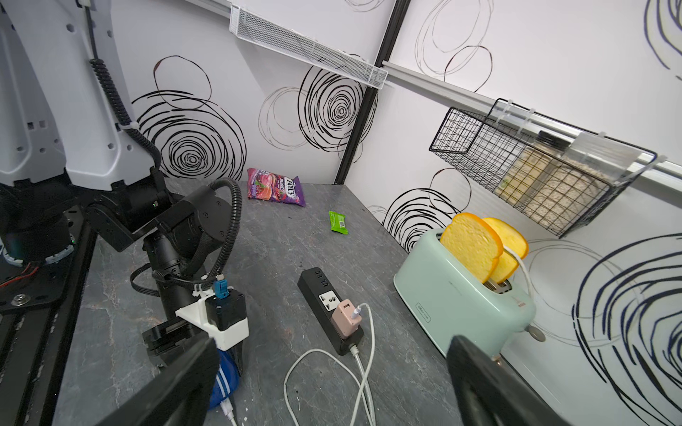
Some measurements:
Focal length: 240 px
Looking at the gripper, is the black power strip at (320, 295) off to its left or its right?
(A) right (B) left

(B) left

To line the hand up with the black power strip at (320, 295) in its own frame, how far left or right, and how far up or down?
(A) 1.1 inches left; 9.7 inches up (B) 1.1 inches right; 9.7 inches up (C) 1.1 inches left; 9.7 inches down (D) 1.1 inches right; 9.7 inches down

(C) 1.1 inches left; 9.7 inches down

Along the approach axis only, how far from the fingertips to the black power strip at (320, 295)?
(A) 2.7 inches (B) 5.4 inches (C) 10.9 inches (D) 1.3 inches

(C) 10.9 inches

